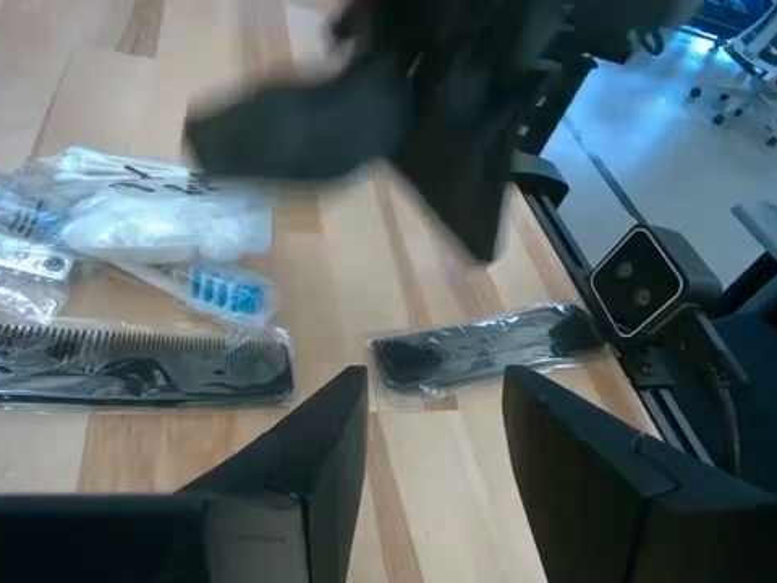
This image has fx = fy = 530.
side shift to align with the white crinkly packet at [159, 224] ... Left by 11 centimeters
side shift to align with the long black comb at [78, 360] ... Left by 12 centimeters
the white crinkly packet at [159, 224] vertical offset from gripper line, gripper frame ... Up by 1 centimeter
the white crinkly packet at [159, 224] depth along approach from the jaw tips ... 11 centimeters
